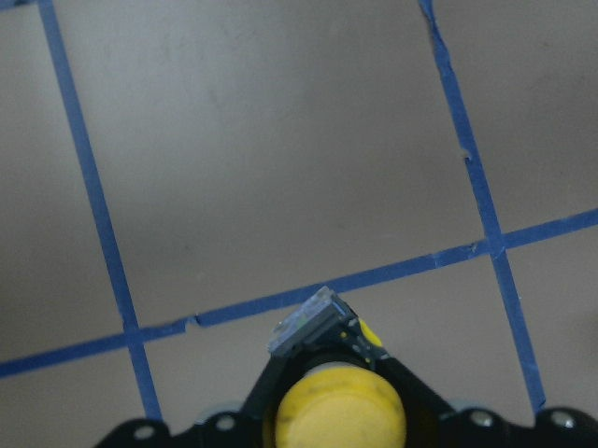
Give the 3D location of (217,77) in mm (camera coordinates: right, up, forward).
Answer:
(-54, 98, 284)

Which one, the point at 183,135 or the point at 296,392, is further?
the point at 183,135

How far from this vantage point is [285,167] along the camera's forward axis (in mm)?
282

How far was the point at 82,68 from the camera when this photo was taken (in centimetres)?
28.7

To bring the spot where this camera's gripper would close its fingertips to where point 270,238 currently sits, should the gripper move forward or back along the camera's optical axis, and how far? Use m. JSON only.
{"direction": "forward", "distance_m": 0.122}

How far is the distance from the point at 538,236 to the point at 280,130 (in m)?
0.179

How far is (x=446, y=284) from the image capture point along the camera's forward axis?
0.913 ft

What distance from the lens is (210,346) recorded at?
28.4 cm

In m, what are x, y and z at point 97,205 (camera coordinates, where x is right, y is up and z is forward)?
(-0.133, 0.013, 0.286)

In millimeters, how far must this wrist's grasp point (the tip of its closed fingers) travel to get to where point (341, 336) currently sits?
17

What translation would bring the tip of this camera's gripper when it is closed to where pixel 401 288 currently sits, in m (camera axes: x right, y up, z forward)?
(0.053, 0.017, 0.119)

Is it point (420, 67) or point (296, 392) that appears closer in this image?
point (296, 392)

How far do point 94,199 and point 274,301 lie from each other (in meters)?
0.136

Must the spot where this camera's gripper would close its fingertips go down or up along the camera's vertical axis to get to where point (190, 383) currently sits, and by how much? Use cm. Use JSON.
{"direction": "down", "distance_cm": 4.6}

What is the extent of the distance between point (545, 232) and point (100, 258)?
289 mm

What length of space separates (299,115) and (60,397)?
0.247m

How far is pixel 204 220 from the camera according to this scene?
28.4 cm

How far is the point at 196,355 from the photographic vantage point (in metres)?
0.285

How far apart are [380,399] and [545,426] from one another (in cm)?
4.2

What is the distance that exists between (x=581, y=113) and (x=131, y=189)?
0.295 metres

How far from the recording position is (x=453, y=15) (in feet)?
0.915

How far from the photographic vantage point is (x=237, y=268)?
0.283 metres

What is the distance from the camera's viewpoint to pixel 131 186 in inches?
11.25

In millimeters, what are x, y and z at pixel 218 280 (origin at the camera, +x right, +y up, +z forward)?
(-54, -36, 284)
